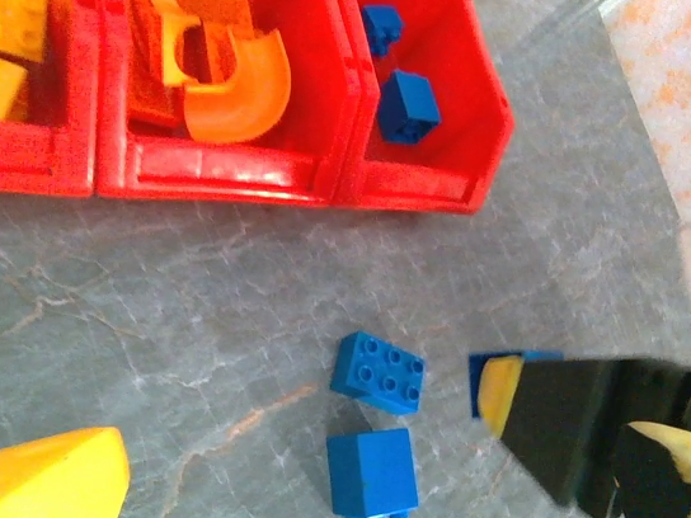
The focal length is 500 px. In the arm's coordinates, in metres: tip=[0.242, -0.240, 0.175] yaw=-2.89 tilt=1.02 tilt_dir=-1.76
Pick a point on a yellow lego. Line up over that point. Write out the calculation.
Yellow lego: pixel (4, 8)
Spot straight below the gripper: (158, 477)
Offset right in the picture ≈ -0.100 m
Offset up in the picture ≈ 0.174 m
Picture right, in the arm's axes = (cos(yaw), sin(yaw)) = (cos(-2.89), sin(-2.89)) = (-0.969, -0.249)
Picture up, in the arm's axes = (-sin(yaw), cos(yaw)) = (0.249, -0.969)
Move = offset right × picture right + offset up × picture up = -0.100 × (-0.969, -0.249) + 0.174 × (0.249, -0.969) = (0.140, -0.144) m
New position = tip + move = (0.242, -0.240) + (0.140, -0.144) = (0.382, -0.384) m
Distance to move = √(0.140² + (-0.144)²) = 0.201 m
Lined up before the move (within 0.02 m)? 0.201 ≥ 0.02, so no
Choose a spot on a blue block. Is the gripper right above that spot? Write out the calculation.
Blue block: pixel (380, 373)
Spot straight below the gripper: (158, 477)
Offset right in the picture ≈ 0.105 m
Offset up in the picture ≈ 0.054 m
Picture right, in the arm's axes = (cos(yaw), sin(yaw)) = (cos(-2.89), sin(-2.89)) = (-0.969, -0.249)
Picture up, in the arm's axes = (-sin(yaw), cos(yaw)) = (0.249, -0.969)
Move = offset right × picture right + offset up × picture up = 0.105 × (-0.969, -0.249) + 0.054 × (0.249, -0.969) = (-0.088, -0.078) m
New position = tip + move = (0.242, -0.240) + (-0.088, -0.078) = (0.154, -0.318) m
Distance to move = √((-0.088)² + (-0.078)²) = 0.118 m
Lined up (within 0.02 m)? 0.118 ≥ 0.02, so no
